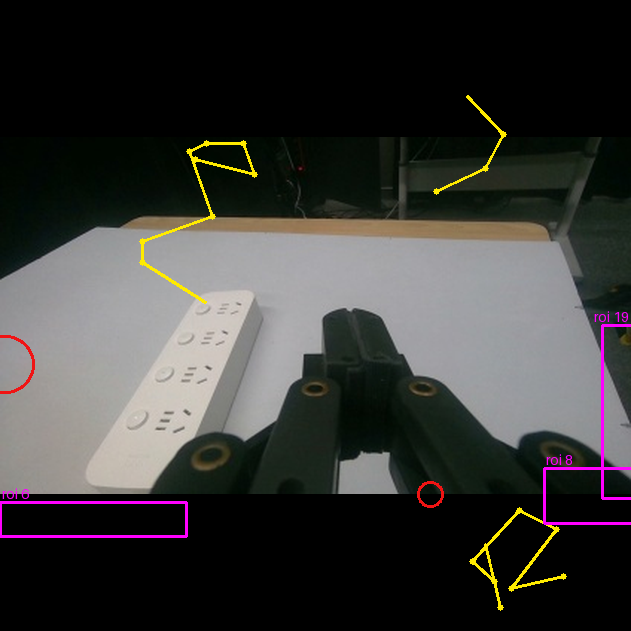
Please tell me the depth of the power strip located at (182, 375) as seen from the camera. about 0.26 m
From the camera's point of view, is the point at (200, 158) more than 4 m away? no
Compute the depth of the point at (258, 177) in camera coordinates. about 1.70 m
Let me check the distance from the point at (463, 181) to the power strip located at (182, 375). about 1.80 m
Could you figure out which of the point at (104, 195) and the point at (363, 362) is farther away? the point at (104, 195)
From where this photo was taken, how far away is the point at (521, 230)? about 0.46 m
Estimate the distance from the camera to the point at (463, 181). about 1.65 m
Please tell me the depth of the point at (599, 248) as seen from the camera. about 1.52 m
